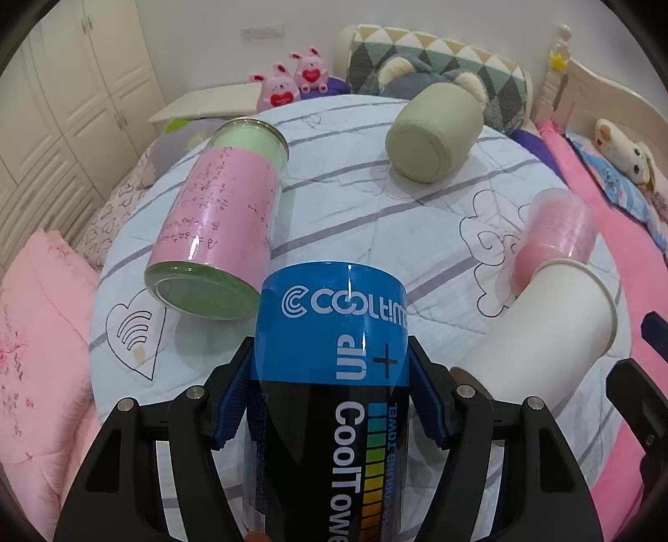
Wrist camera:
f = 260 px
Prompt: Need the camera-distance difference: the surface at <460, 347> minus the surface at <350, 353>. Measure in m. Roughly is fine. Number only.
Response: 0.06

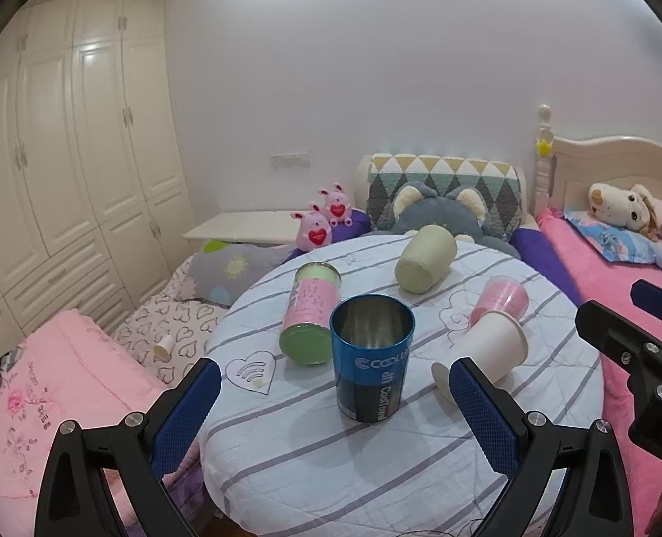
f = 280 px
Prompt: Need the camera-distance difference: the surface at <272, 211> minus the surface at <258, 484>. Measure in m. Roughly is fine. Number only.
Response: 1.48

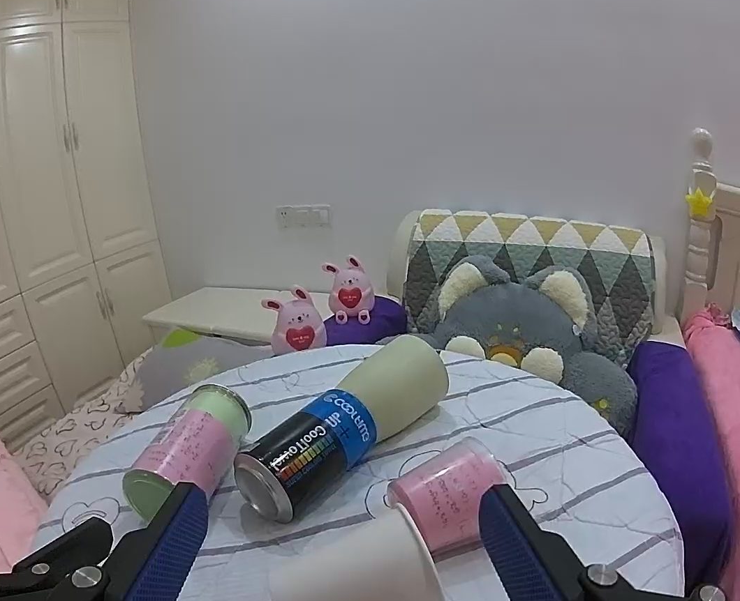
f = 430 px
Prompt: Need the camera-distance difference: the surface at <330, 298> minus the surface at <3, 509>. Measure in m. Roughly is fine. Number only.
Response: 0.56

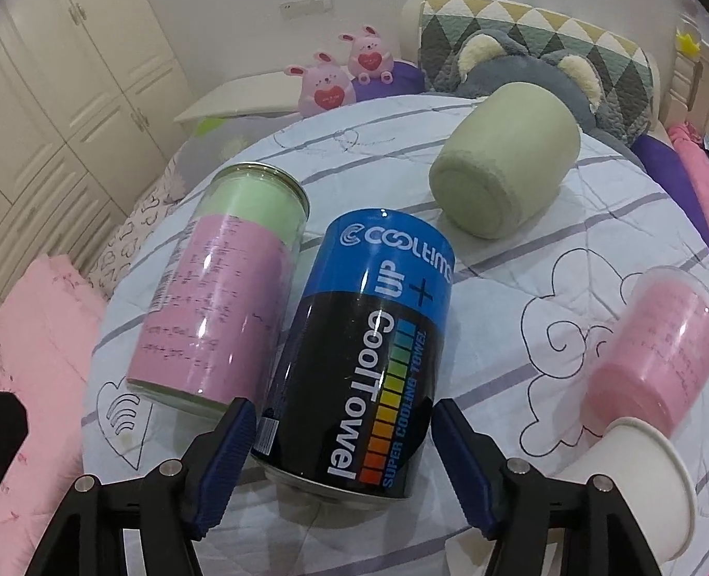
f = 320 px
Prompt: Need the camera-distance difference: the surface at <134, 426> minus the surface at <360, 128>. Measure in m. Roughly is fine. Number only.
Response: -0.13

